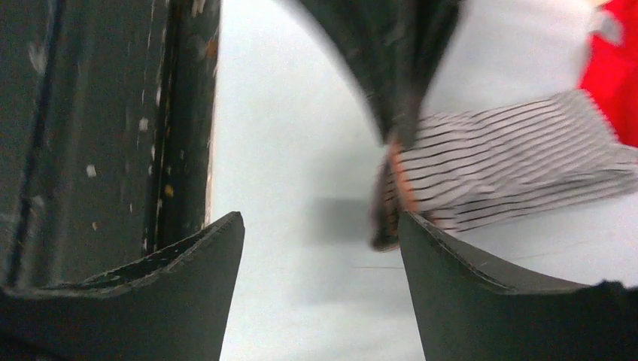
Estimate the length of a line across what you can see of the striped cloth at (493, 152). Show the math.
True span ≈ 9.3 cm
Endpoints: (484, 111), (509, 218)
Apparent span = √((509 − 484)² + (218 − 111)²) = 110 px
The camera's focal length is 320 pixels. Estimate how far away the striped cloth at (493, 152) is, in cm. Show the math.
Depth = focal length × true span / apparent span = 320 × 9.3 / 110 = 27.1 cm
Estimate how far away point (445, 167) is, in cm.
25.3
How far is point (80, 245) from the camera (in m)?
0.172
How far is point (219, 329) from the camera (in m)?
0.115
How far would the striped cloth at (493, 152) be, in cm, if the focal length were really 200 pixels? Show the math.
Depth = focal length × true span / apparent span = 200 × 9.3 / 110 = 16.9 cm
